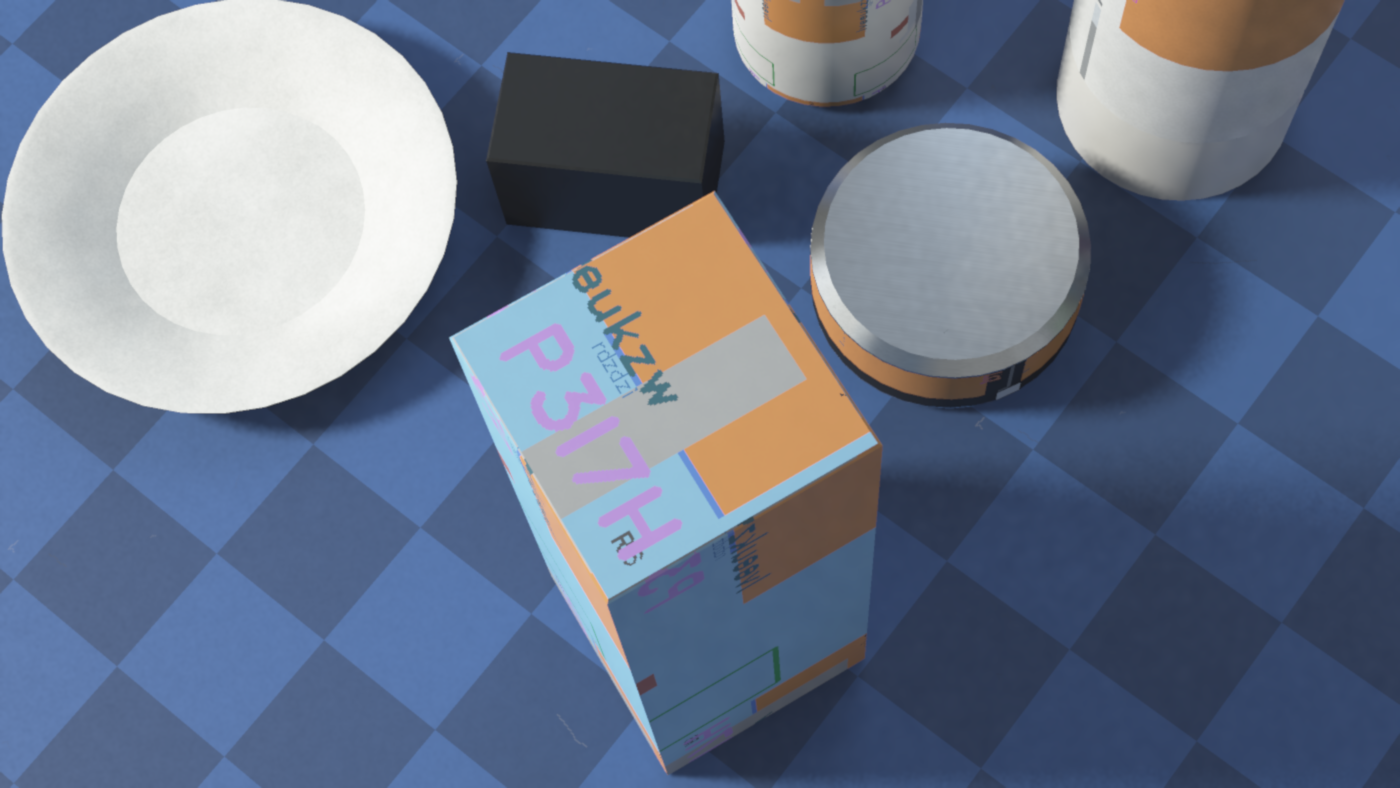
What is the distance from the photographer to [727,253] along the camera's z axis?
0.48 metres

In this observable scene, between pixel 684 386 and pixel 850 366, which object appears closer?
pixel 684 386

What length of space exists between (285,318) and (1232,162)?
0.993ft

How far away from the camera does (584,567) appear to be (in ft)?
1.49

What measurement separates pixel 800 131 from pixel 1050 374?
0.381 ft

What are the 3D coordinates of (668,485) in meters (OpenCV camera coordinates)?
(-0.007, 0.020, 0.458)

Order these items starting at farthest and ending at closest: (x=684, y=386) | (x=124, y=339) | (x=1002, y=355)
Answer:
(x=124, y=339)
(x=1002, y=355)
(x=684, y=386)

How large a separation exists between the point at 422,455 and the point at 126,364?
9.7cm

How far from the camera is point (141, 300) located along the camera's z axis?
690 millimetres

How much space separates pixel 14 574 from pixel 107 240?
113 mm

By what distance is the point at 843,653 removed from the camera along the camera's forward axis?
0.62 m

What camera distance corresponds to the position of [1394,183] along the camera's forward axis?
686 mm

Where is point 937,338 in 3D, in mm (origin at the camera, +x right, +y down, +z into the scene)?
(71, -17, 638)

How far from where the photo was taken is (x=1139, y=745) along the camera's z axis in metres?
0.63

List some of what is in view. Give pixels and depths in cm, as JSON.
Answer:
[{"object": "plate", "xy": [229, 206], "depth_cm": 70.1}, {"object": "can", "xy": [948, 264], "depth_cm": 64.6}]

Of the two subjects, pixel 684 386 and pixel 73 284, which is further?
pixel 73 284

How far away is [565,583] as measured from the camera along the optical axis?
1.928 feet

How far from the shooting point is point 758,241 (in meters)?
0.69
